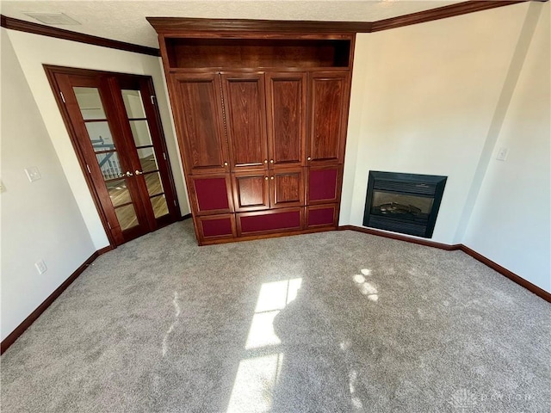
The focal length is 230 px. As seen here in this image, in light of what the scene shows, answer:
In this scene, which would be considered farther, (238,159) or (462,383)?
(238,159)

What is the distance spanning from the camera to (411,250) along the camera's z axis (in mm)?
2713

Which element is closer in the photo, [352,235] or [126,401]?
[126,401]

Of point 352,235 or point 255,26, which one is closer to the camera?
point 255,26

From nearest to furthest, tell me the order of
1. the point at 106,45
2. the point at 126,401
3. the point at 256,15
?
the point at 126,401, the point at 256,15, the point at 106,45

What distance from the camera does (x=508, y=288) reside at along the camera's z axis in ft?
6.93

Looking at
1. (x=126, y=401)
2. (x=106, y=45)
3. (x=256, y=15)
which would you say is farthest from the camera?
(x=106, y=45)

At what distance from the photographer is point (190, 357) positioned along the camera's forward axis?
5.25 ft

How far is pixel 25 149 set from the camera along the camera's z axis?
204cm

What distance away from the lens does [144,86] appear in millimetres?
2918

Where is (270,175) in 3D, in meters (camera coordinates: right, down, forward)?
(-0.06, -0.37, 2.78)

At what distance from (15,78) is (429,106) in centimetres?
380

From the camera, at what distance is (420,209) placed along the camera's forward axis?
2.76m

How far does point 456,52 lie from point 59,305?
4.23 meters

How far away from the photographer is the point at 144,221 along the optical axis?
3.21m

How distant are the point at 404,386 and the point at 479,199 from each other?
2.08 metres

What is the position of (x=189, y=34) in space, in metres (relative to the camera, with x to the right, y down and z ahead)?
(-0.79, -1.59, 2.16)

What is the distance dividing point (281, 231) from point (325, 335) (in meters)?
1.54

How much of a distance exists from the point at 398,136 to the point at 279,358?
8.00 ft

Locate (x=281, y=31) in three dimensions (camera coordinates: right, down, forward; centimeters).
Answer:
(5, -170, 226)

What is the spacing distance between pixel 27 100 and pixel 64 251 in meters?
1.44

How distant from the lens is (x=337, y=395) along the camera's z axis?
1.36 metres

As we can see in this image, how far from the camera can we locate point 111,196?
2838 millimetres
